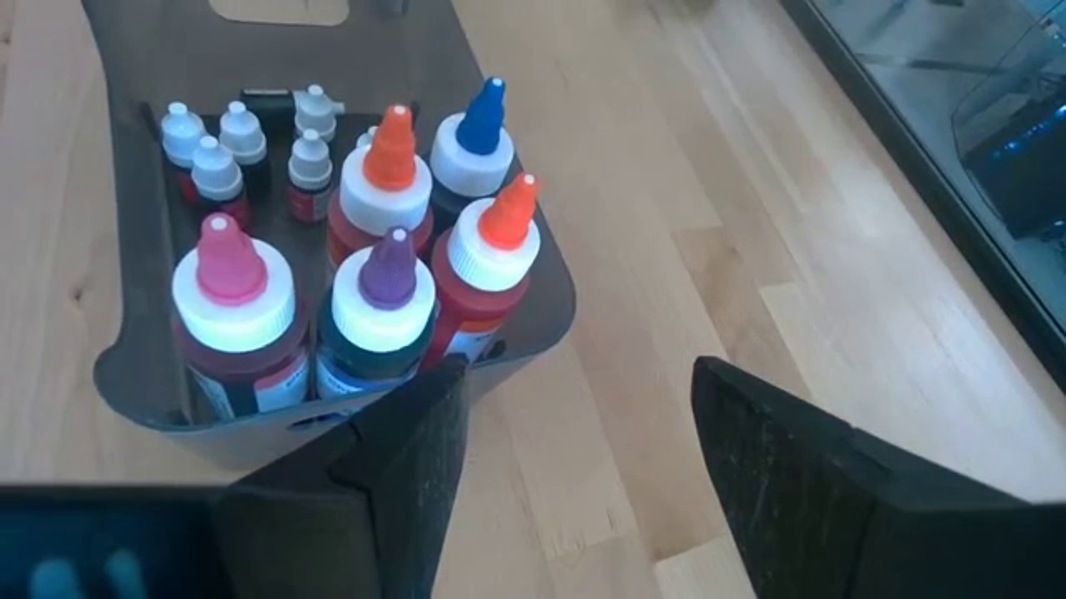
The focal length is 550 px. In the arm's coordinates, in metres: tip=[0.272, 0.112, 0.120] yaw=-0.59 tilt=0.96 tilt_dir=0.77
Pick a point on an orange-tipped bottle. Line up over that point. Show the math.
Orange-tipped bottle: at (487, 250)
Where the gripper would land: (459, 520)
Error right in the picture ≈ -0.016 m (measured in the arm's xy plane; from this camera angle, the point appears right of the landing spot)
Error up in the picture ≈ 0.051 m
Picture right, in the arm's axes = (cos(yaw), sin(yaw)) = (cos(-0.59), sin(-0.59)) = (0.831, -0.556)
Picture up, in the arm's axes = (-sin(yaw), cos(yaw)) = (0.556, 0.831)
Move = error right × picture right + error up × picture up = -0.016 × (0.831, -0.556) + 0.051 × (0.556, 0.831) = (0.015, 0.051) m
Goal = tip + move = (0.272, 0.112) + (0.015, 0.051) = (0.287, 0.163) m
Distance to move = √(0.015² + 0.051²) = 0.053 m
Lined up already (within 0.02 m)? 0.053 ≥ 0.02, so no
